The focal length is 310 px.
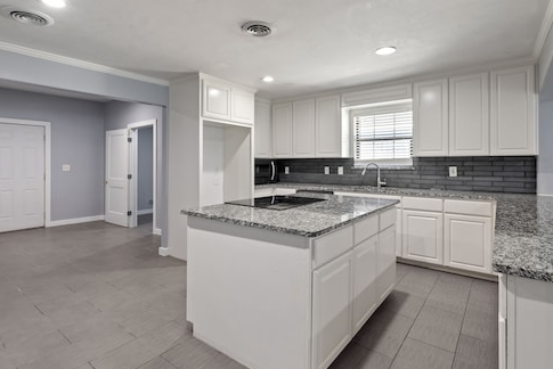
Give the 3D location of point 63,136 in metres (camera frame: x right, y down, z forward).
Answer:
(-4.08, -0.94, 5.87)

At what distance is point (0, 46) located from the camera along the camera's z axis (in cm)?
268

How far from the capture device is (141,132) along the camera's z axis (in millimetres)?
6874

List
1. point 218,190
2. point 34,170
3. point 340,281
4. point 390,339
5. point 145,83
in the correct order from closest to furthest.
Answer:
point 340,281 → point 390,339 → point 145,83 → point 218,190 → point 34,170

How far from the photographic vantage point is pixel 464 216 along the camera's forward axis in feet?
10.9

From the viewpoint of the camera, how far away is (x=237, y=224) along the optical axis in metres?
1.91

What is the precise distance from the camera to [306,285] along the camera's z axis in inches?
64.9

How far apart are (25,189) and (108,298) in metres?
4.09

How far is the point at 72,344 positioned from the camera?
2.18m

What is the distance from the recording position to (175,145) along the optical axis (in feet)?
12.9

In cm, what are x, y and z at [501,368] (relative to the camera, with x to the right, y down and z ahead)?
(79, 64, 113)

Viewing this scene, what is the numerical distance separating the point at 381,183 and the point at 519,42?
2.23 m

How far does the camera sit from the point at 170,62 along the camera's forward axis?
3.22m

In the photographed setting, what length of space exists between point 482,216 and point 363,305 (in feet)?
6.21

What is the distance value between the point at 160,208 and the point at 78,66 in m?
2.69

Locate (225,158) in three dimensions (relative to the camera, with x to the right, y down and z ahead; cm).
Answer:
(-78, -41, 470)

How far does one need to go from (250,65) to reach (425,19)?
1.80 meters

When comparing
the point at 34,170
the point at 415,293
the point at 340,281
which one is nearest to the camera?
the point at 340,281

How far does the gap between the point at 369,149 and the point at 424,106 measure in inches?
40.1

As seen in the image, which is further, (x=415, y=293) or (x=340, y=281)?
(x=415, y=293)

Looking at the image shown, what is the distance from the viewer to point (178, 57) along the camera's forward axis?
308 centimetres
